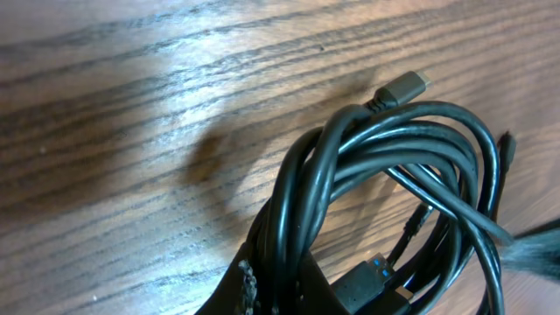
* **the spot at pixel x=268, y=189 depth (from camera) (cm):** 13.4
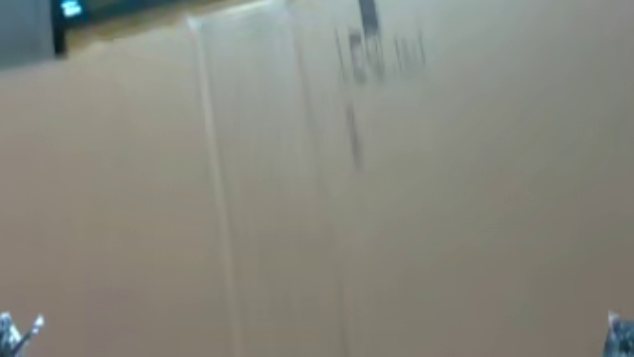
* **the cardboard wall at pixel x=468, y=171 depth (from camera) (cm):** 68.8
